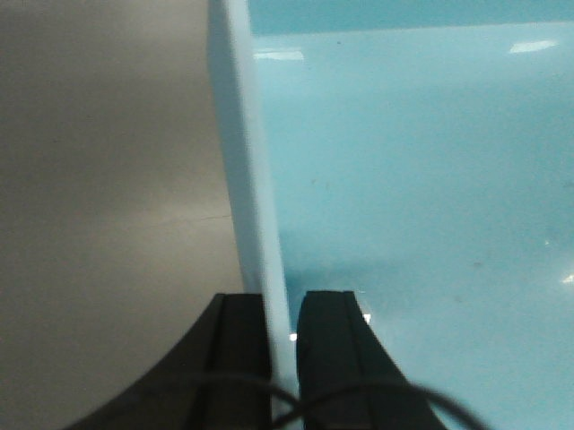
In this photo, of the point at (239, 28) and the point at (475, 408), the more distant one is the point at (475, 408).
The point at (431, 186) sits 19 centimetres from the camera.
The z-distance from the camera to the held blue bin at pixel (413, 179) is 19 centimetres.
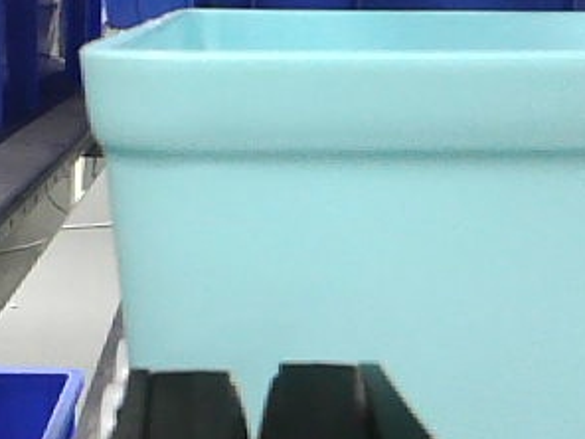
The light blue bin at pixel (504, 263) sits 21 centimetres from the camera.
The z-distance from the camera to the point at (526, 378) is 22 centimetres.
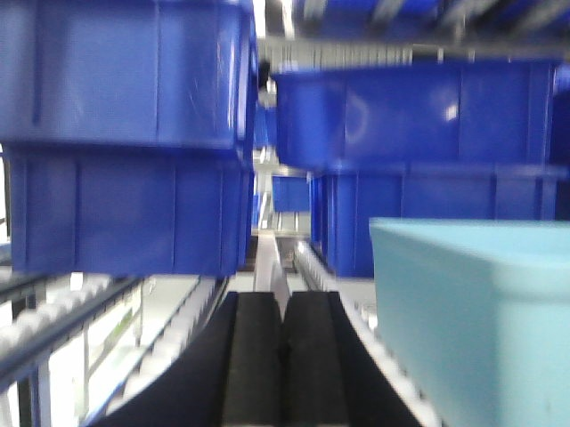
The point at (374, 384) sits 8 centimetres from the camera.
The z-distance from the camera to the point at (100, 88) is 51 centimetres.
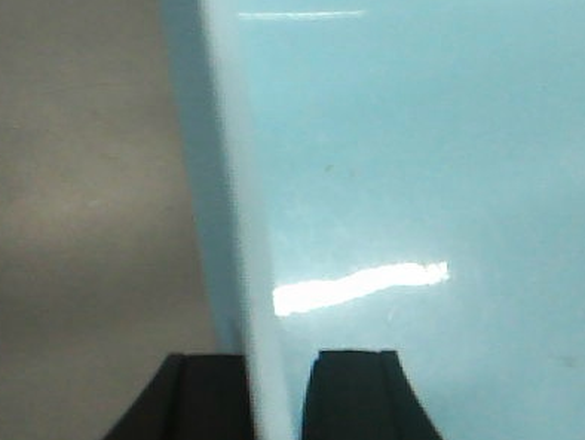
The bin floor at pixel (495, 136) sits 20 centimetres from the camera.
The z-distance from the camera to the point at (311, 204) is 19 centimetres.
